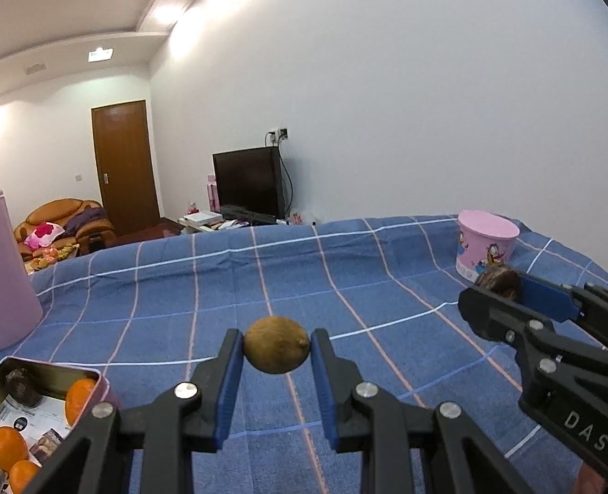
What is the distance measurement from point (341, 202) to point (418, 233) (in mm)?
1070

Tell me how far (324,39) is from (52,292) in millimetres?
1556

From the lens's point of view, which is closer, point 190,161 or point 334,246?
point 334,246

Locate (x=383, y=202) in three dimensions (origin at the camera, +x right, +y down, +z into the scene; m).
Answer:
(0.377, -0.209, 1.278)

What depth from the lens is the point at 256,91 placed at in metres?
1.711

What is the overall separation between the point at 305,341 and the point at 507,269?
11.7cm

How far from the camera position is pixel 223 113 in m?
2.086

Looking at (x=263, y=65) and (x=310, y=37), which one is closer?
(x=310, y=37)

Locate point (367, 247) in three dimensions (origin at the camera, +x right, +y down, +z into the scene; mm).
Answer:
(94, -1, 408)

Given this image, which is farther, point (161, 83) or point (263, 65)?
point (161, 83)

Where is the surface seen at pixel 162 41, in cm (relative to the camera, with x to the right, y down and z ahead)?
(-180.0, -286.3, 267.8)

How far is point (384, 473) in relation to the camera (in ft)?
0.150

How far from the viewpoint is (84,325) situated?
27.3cm

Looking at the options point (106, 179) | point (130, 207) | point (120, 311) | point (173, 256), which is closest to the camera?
point (120, 311)

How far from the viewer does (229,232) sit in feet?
1.336

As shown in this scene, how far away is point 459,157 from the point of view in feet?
3.046

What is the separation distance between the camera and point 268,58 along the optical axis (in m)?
1.527

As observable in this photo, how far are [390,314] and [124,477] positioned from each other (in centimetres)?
29.2

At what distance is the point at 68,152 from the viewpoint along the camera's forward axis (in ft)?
9.006

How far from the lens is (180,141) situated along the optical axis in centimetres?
288.2

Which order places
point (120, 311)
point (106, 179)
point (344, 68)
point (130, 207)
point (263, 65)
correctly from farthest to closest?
point (130, 207) → point (106, 179) → point (263, 65) → point (344, 68) → point (120, 311)

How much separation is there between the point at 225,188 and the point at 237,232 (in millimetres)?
1745

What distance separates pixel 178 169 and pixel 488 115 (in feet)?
10.690
